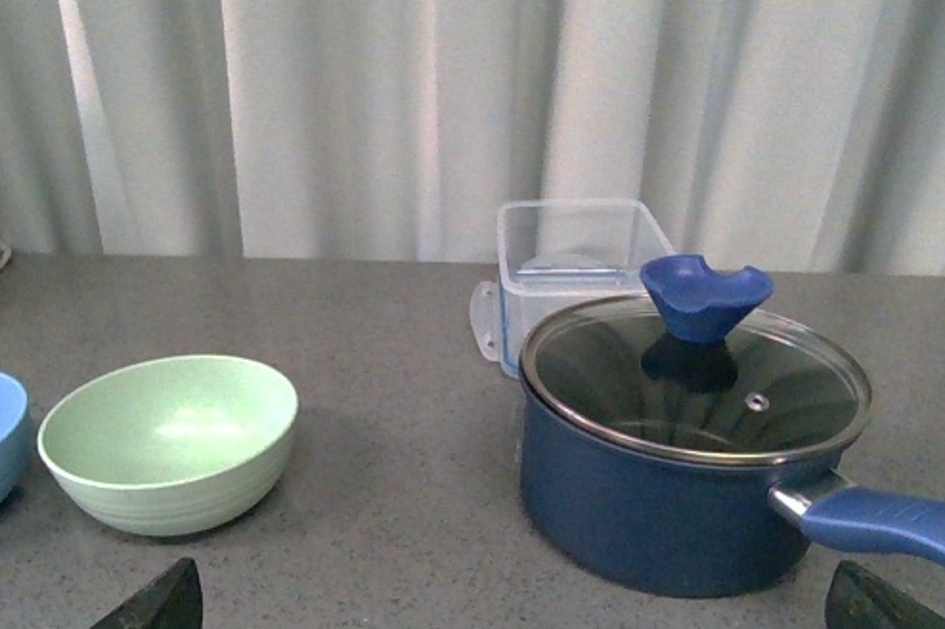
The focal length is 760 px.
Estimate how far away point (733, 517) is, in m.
0.330
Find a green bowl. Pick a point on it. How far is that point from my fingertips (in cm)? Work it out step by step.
Where the fingertips would meet: pixel (496, 579), depth ≈ 10.0 cm
Green bowl: pixel (173, 440), depth ≈ 46.3 cm
Ahead = object depth - fingertip depth = 46.3 - 10.0 = 36.3 cm
Right of the fingertips ≈ -16.9 cm
Down from the fingertips ≈ -0.3 cm
Distance = √(ahead² + right² + down²) = √(36.3² + (-16.9)² + (-0.3)²) = 40.0 cm
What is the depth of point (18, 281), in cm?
73.2
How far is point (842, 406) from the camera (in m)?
0.351
